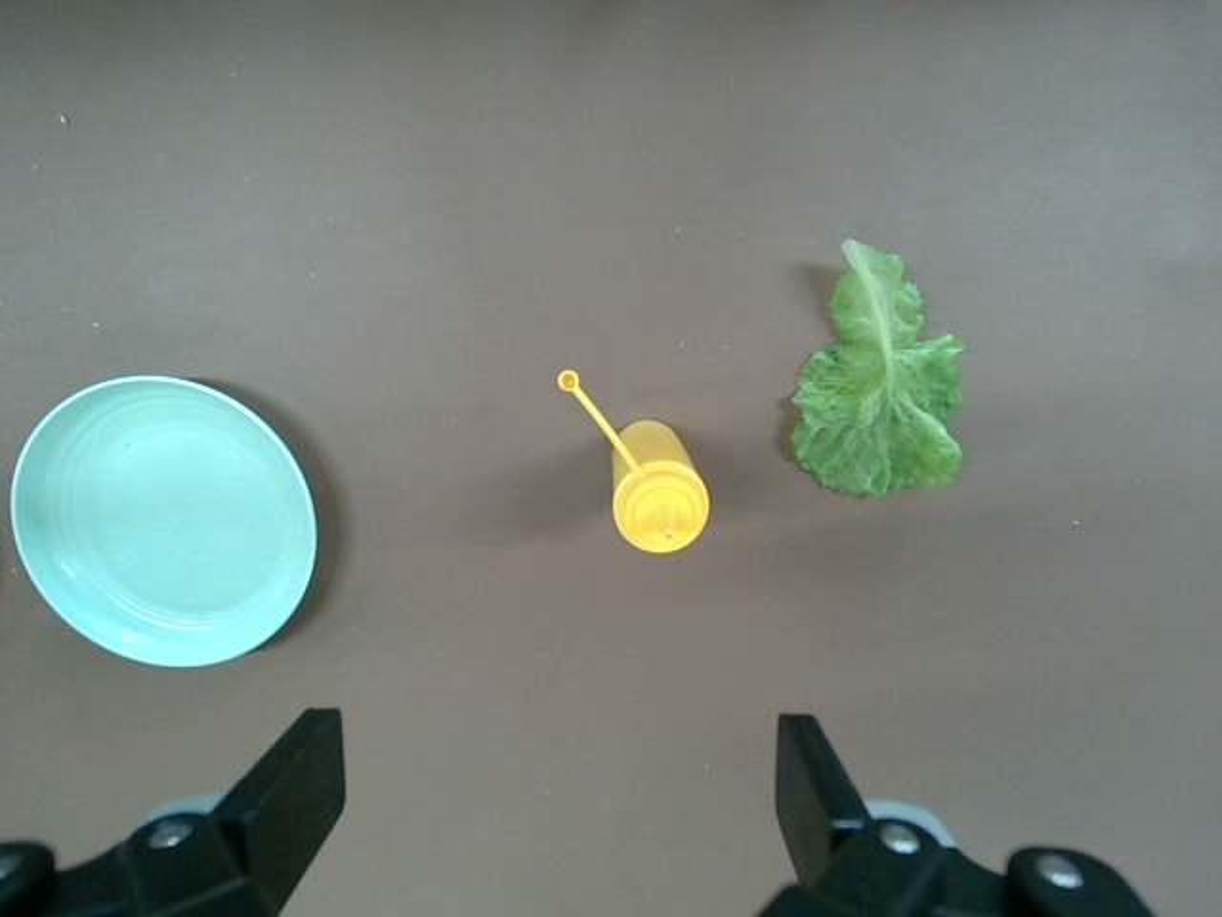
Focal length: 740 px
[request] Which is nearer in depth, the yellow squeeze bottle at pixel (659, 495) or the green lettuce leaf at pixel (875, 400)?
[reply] Going with the yellow squeeze bottle.
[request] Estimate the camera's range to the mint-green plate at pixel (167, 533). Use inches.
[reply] It's 20 in away.
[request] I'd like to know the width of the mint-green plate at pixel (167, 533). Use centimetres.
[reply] Around 20 cm, I'd say.
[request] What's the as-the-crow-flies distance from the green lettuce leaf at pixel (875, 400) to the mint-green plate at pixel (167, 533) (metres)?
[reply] Straight line: 0.49 m.
